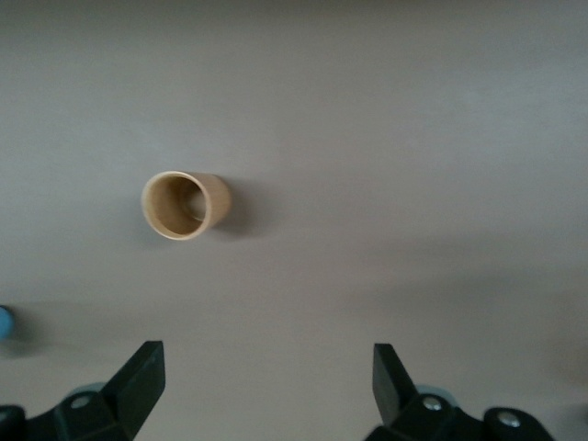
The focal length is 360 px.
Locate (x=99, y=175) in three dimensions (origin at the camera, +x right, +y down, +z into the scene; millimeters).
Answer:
(-301, -72, 541)

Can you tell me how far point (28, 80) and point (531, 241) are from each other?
0.801 m

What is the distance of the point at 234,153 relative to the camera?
1.753ft

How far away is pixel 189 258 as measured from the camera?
0.554 meters

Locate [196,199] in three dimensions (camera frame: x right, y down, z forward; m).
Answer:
(-0.149, -0.033, 0.527)

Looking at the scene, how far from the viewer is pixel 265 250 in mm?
550

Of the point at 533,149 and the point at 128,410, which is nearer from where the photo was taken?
the point at 128,410

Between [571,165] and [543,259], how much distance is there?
0.147m

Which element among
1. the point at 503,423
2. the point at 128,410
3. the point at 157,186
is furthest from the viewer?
the point at 157,186

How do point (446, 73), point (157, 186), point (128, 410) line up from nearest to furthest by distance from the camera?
1. point (128, 410)
2. point (157, 186)
3. point (446, 73)

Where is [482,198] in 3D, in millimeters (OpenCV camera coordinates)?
(283, -35, 536)

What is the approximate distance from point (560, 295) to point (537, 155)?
22.2 centimetres

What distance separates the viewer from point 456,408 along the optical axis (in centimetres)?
10.5

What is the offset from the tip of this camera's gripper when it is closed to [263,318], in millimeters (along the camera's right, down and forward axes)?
(-42, 93, 399)

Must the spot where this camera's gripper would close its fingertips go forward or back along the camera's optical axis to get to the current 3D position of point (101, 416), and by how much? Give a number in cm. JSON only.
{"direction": "back", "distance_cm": 6.4}

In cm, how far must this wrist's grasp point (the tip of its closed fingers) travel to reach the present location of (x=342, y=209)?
39.4

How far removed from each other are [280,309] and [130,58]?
0.440 meters

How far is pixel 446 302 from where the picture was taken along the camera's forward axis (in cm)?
55.5

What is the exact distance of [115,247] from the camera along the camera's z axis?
1.816 ft

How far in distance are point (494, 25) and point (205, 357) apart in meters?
0.667

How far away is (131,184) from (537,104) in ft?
2.034

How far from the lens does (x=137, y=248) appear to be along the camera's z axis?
553 mm

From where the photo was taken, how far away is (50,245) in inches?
21.84

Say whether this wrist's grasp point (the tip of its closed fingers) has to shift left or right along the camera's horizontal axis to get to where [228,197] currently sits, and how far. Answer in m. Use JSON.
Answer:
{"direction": "left", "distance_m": 0.090}

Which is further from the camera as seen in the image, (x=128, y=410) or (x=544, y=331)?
(x=544, y=331)

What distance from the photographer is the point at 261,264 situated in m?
0.553

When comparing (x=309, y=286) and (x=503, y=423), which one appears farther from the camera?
(x=309, y=286)
